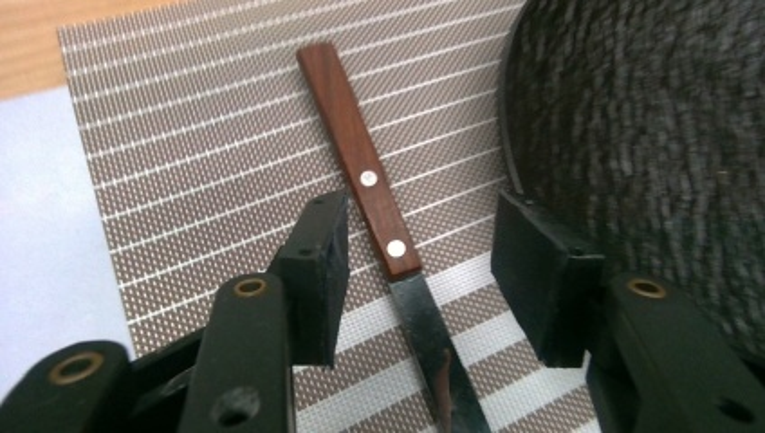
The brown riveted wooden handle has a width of 14mm.
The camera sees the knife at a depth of 131mm.
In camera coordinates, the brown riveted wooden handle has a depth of 152mm.
